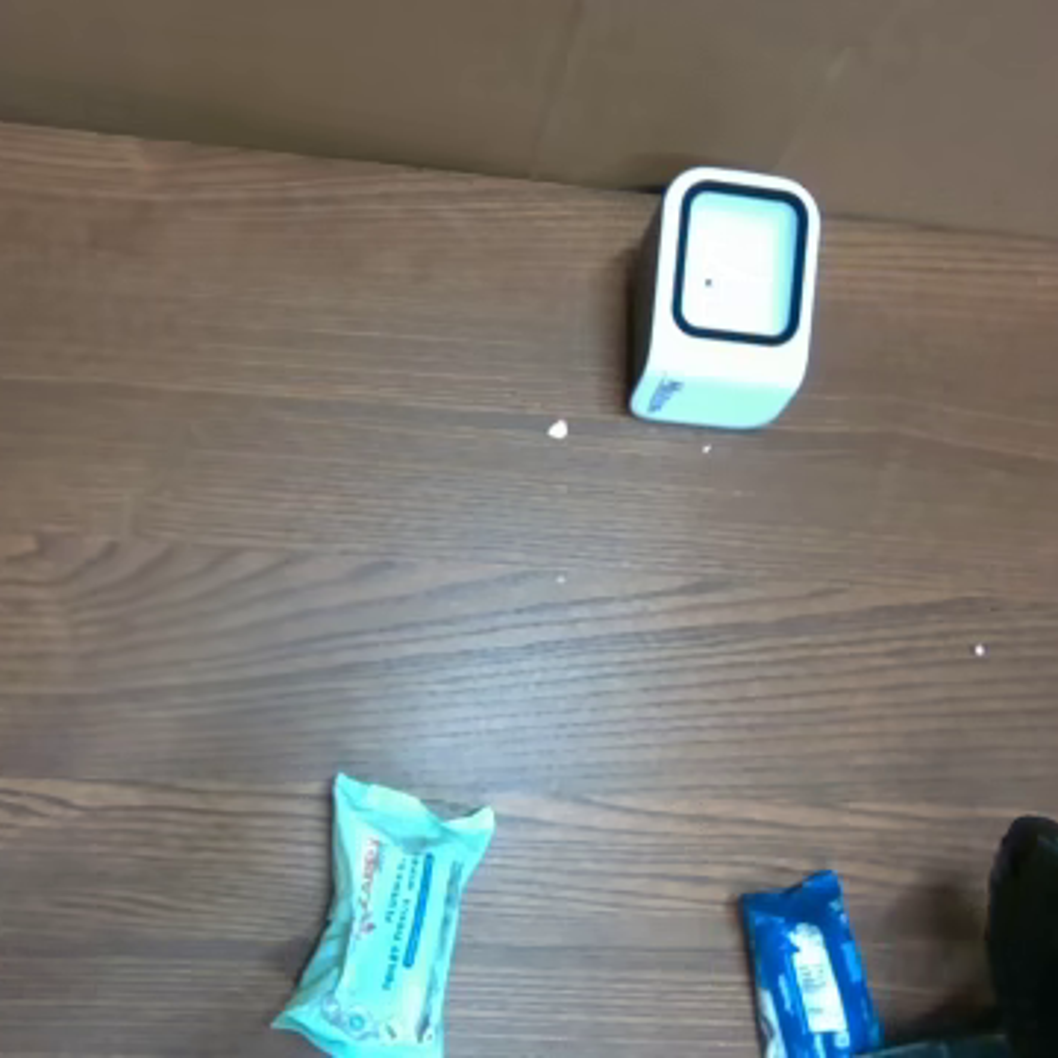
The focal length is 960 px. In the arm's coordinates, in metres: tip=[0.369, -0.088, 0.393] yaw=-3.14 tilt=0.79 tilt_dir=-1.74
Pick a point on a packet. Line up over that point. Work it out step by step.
Packet: at (815, 1012)
Going straight down, the gripper lands at: (336, 849)
Offset right in the picture: about 0.233 m
Offset up in the picture: about -0.073 m
Picture right, in the arm's axes = (cos(yaw), sin(yaw)) = (cos(-3.14), sin(-3.14)) = (-1.000, -0.002)
Picture up, in the arm's axes = (-sin(yaw), cos(yaw)) = (0.002, -1.000)
Move = offset right * picture right + offset up * picture up = 0.233 * (-1.000, -0.002) + (-0.073) * (0.002, -1.000) = (-0.233, 0.073) m
Goal = tip + move = (0.369, -0.088) + (-0.233, 0.073) = (0.136, -0.015) m
Distance to move = sqrt((-0.233)^2 + 0.073^2) = 0.244 m
Lined up before moving (within 0.02 m)? 0.244 >= 0.02, so no
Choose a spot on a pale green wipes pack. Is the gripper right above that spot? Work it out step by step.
Pale green wipes pack: at (365, 1012)
Going straight down, the gripper lands at: (336, 849)
Offset right in the picture: about 0.016 m
Offset up in the picture: about -0.068 m
Picture right, in the arm's axes = (cos(yaw), sin(yaw)) = (cos(-3.14), sin(-3.14)) = (-1.000, -0.002)
Picture up, in the arm's axes = (-sin(yaw), cos(yaw)) = (0.002, -1.000)
Move = offset right * picture right + offset up * picture up = 0.016 * (-1.000, -0.002) + (-0.068) * (0.002, -1.000) = (-0.016, 0.068) m
Goal = tip + move = (0.369, -0.088) + (-0.016, 0.068) = (0.353, -0.020) m
Distance to move = sqrt((-0.016)^2 + 0.068^2) = 0.070 m
Lined up (within 0.02 m)? 0.070 >= 0.02, so no
